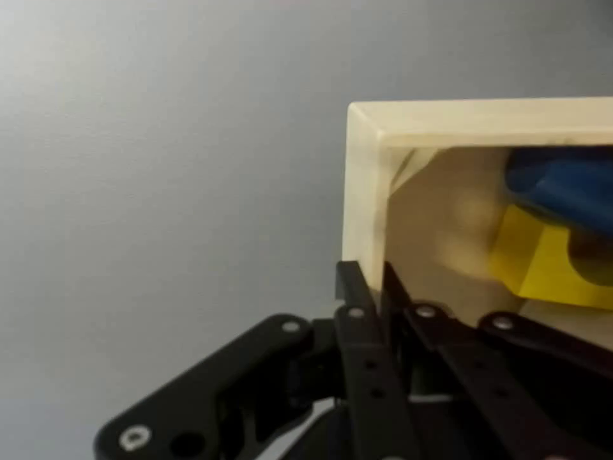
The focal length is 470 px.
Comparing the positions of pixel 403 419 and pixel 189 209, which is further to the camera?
pixel 189 209

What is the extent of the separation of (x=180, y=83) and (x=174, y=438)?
0.353m

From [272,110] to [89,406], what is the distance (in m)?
0.317

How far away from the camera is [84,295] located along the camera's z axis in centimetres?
40.7

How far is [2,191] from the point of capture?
381mm

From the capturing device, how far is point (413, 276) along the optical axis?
0.208 m

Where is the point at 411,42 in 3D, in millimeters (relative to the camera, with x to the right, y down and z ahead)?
(87, -157, 398)

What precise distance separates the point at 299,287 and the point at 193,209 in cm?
11.8

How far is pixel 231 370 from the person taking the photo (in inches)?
3.97

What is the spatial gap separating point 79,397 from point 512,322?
1.370 ft

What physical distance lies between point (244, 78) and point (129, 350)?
0.262 metres

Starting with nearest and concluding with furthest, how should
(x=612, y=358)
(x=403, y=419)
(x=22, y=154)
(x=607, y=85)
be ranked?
(x=403, y=419) → (x=612, y=358) → (x=22, y=154) → (x=607, y=85)

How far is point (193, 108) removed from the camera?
0.392 m

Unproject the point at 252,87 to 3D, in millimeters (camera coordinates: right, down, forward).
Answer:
(-46, -120, 395)

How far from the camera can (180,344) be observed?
422mm

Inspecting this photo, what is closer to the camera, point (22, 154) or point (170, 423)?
point (170, 423)

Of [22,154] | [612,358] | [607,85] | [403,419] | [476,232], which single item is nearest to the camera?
[403,419]

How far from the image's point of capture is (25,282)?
398 mm

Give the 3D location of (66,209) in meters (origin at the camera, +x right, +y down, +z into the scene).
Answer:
(-0.206, -0.018, 0.393)

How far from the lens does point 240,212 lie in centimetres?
41.0

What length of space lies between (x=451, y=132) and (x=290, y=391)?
87 millimetres

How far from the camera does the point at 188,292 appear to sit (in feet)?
1.364

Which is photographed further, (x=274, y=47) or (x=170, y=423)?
(x=274, y=47)
